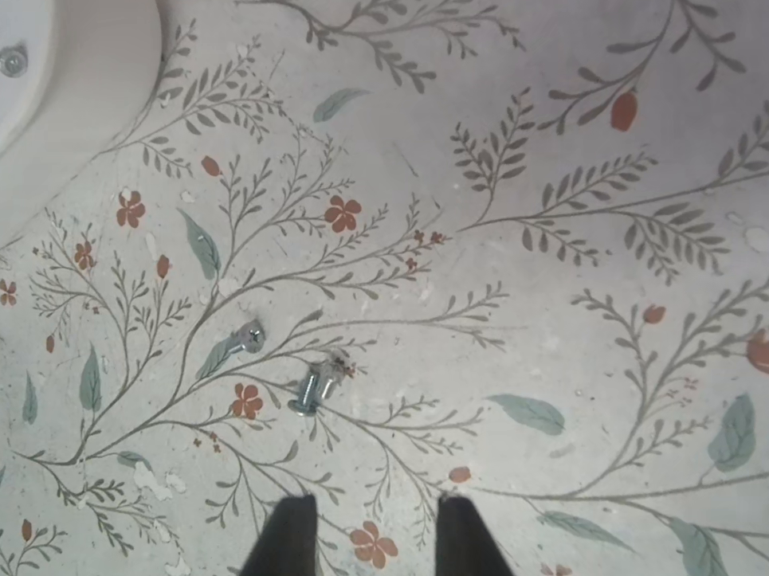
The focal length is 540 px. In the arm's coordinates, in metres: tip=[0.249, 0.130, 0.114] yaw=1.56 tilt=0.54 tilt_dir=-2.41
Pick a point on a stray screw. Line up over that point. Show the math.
Stray screw: pixel (15, 57)
Going straight down, the gripper lands at: (485, 356)
Gap right in the image ≈ -0.223 m
Gap up in the image ≈ 0.111 m
Image right, in the arm's axes = (cos(yaw), sin(yaw)) = (cos(1.56), sin(1.56)) = (0.011, 1.000)
Image up, in the arm's axes = (-sin(yaw), cos(yaw)) = (-1.000, 0.011)
Move = gap right * image right + gap up * image up = -0.223 * (0.011, 1.000) + 0.111 * (-1.000, 0.011) = (-0.113, -0.222) m
Goal = tip + move = (0.249, 0.130) + (-0.113, -0.222) = (0.136, -0.092) m
Length of the move = sqrt((-0.113)^2 + (-0.222)^2) = 0.249 m
Lined up already (within 0.02 m)? 0.249 >= 0.02, so no
